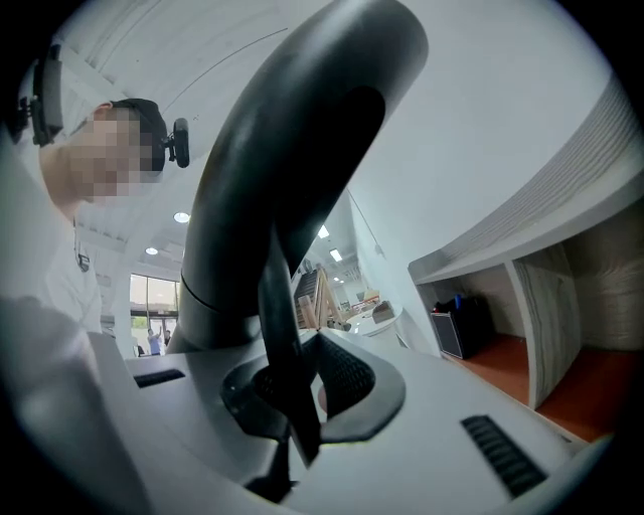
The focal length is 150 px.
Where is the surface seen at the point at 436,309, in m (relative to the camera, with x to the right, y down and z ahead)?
(0.296, 0.138, 0.330)

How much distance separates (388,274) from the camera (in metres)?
1.432

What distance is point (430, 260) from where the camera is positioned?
0.384 meters

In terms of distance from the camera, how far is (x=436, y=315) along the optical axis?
31.5cm

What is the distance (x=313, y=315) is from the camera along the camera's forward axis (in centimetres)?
236.1

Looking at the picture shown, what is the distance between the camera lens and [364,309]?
226.9cm

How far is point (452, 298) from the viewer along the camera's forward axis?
1.111 feet

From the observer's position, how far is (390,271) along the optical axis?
1.298 m

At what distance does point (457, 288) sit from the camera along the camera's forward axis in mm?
331

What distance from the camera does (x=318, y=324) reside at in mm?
2491

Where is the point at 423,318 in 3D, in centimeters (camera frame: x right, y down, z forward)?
(67.5, 41.7, 87.3)
